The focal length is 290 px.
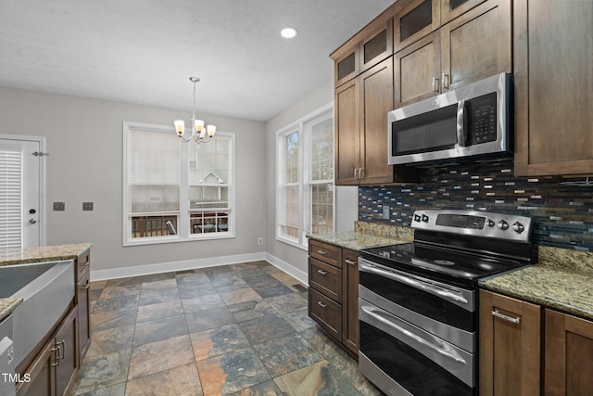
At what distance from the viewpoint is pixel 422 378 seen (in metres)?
1.54

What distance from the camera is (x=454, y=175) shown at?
6.88ft

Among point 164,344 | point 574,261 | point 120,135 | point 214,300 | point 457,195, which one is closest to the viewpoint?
point 574,261

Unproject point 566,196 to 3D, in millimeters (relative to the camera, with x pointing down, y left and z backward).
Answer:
(-10, -1441, -1535)

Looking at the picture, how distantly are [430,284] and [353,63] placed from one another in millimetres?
1956

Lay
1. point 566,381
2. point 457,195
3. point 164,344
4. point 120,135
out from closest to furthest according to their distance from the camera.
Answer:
point 566,381 → point 457,195 → point 164,344 → point 120,135

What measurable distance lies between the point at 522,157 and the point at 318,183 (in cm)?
258

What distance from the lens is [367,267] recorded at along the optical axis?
1.92 m

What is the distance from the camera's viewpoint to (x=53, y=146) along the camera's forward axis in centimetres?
402

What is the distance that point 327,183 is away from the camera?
12.0 feet

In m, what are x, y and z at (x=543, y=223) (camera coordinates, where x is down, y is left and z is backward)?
(0.15, -1.39, -1.62)

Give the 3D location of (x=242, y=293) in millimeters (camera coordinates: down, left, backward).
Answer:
(1220, 693, -3678)

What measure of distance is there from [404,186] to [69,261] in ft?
8.38

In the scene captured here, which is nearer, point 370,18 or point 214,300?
point 370,18

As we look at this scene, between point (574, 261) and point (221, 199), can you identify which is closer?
point (574, 261)

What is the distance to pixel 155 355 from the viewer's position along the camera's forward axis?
2.32 m

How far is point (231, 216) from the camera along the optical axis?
209 inches

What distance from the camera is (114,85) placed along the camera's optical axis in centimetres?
372

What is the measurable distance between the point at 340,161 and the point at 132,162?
3540mm

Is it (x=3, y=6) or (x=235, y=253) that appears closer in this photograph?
(x=3, y=6)

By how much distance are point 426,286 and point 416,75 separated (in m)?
1.37

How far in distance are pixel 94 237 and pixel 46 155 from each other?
4.24ft

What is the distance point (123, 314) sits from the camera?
3.07 m
